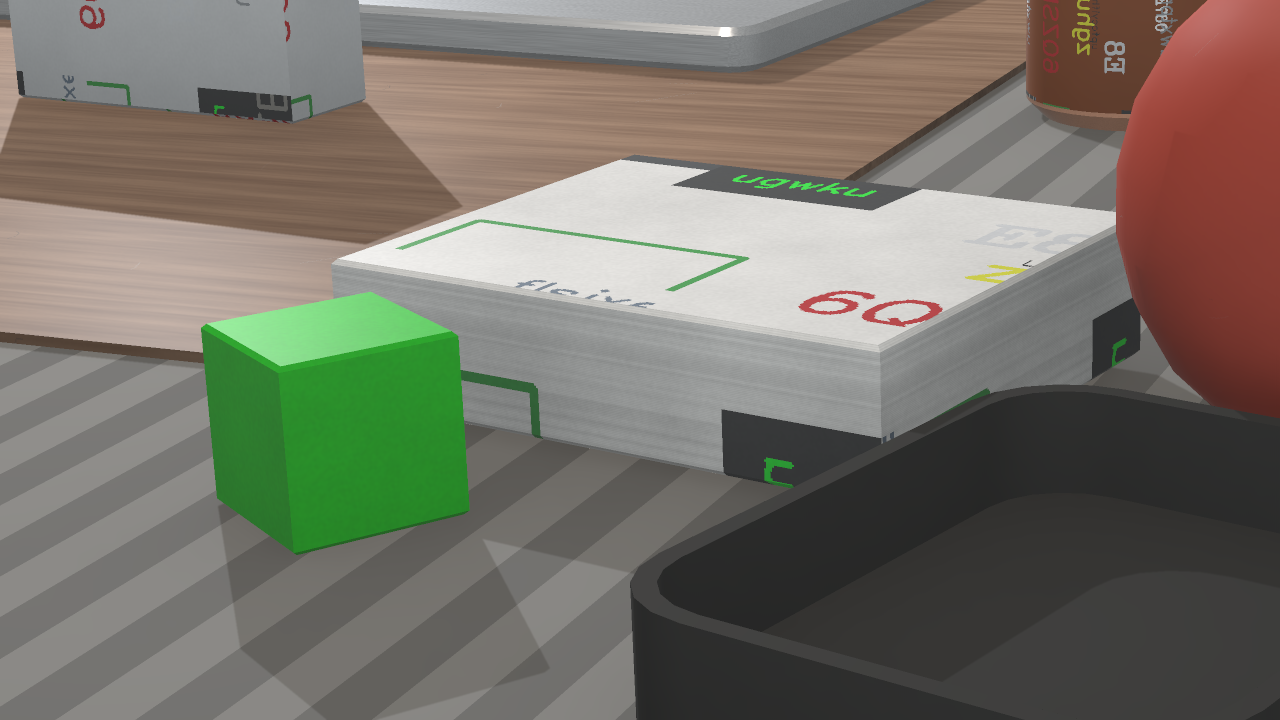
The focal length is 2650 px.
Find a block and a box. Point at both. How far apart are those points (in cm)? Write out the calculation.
Block: at (336, 420), depth ≈ 37.7 cm
Box: at (753, 310), depth ≈ 39.5 cm
Offset in the image plane ≈ 6.2 cm
Depth offset = 39.5 - 37.7 = 1.8 cm
Straight-line distance = √(offset in the image plane² + depth offset²) = √(6.2² + 1.8²) = 6.5 cm
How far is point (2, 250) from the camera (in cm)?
54.7
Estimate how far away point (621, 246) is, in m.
0.434
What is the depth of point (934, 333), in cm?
38.7
